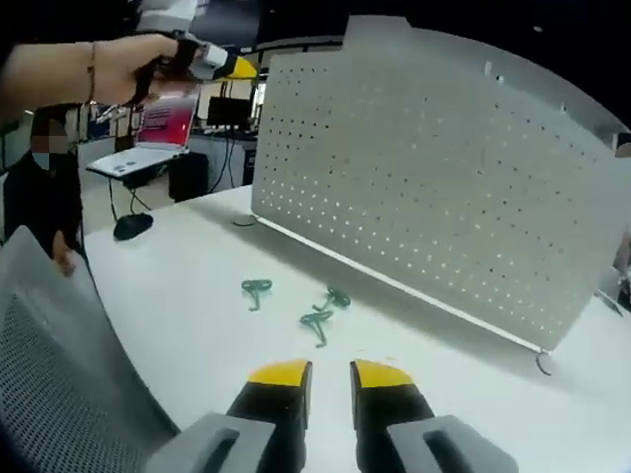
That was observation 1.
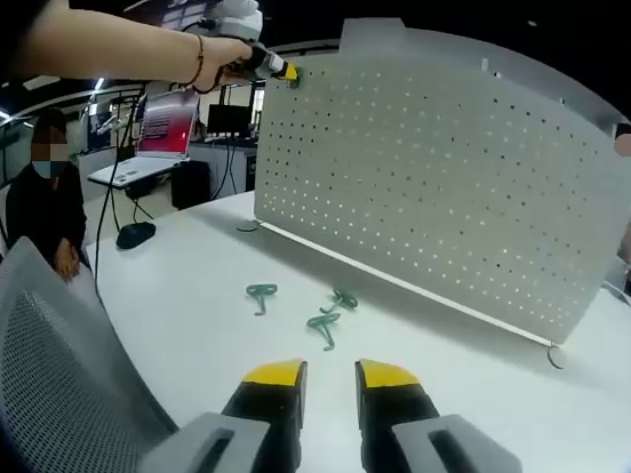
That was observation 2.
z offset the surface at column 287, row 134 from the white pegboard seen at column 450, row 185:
5 inches
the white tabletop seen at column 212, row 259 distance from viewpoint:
16 inches
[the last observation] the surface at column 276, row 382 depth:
3 inches
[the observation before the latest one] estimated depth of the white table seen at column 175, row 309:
11 inches
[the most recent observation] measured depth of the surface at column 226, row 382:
8 inches
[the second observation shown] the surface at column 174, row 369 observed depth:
8 inches
